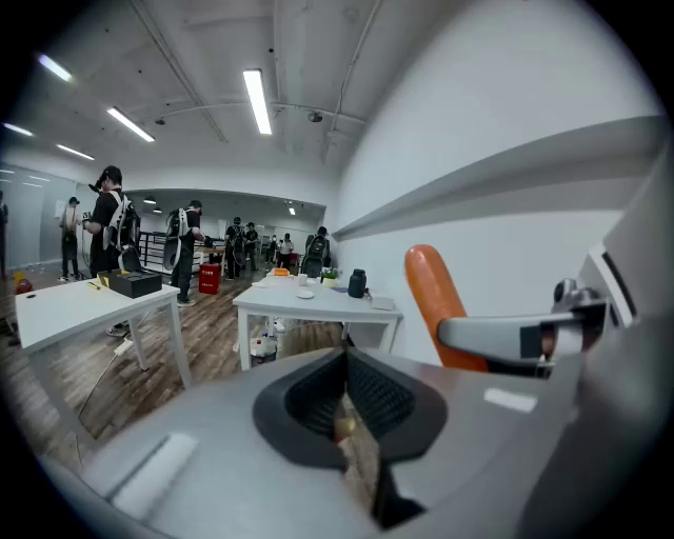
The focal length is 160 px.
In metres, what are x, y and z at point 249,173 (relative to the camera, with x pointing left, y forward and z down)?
(1.908, 2.811, -2.054)

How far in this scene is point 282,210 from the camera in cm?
490.9

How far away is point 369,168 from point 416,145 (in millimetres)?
842

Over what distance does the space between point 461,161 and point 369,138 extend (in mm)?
1682

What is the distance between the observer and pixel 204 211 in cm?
418.2

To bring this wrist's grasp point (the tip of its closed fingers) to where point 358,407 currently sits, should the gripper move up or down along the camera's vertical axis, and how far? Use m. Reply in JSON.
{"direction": "down", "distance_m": 0.042}

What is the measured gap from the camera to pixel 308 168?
3116 millimetres

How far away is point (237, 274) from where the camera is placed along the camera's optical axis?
3764mm

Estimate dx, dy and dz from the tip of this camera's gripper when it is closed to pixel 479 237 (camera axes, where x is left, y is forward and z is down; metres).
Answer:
(-0.584, 0.423, -0.189)

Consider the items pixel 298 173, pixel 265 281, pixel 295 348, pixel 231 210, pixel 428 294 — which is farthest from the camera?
pixel 231 210

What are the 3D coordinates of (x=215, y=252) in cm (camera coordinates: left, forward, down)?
(301.6, 330.3, -42.6)

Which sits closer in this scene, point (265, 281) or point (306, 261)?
point (265, 281)

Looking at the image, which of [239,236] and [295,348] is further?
[239,236]

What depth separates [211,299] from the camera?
224.4 cm

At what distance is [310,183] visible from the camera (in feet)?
10.375

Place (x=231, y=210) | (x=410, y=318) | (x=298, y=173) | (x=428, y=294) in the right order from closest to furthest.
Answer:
(x=428, y=294) < (x=410, y=318) < (x=298, y=173) < (x=231, y=210)

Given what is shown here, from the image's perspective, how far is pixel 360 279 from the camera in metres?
1.166

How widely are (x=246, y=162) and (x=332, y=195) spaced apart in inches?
79.70

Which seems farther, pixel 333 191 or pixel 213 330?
pixel 333 191

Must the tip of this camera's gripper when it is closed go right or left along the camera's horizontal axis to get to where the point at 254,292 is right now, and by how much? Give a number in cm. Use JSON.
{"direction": "left", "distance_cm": 53.6}

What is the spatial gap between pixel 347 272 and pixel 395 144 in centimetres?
171.0

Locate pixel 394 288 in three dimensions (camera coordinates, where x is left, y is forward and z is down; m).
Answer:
(-0.407, 1.124, 0.143)

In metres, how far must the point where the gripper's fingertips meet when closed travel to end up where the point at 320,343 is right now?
1.709

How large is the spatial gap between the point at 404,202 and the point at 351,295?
30.52 inches

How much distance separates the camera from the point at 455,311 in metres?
0.126

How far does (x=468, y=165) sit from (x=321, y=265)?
2.146m

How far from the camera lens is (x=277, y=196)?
303.3cm
